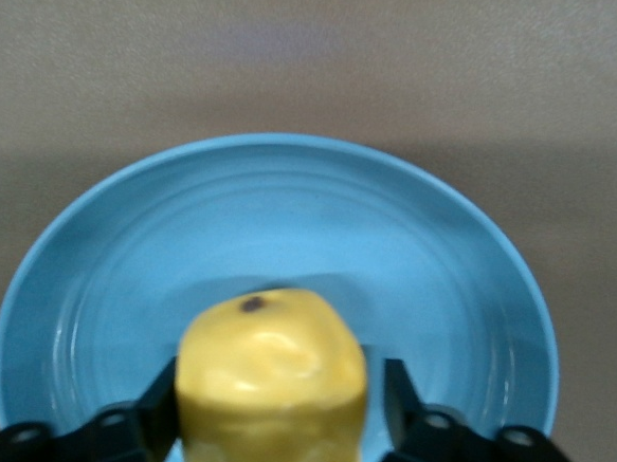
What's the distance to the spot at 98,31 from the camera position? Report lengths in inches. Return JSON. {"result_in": 5.5}
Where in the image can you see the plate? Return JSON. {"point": [294, 202]}
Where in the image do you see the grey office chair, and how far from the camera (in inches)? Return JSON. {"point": null, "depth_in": null}
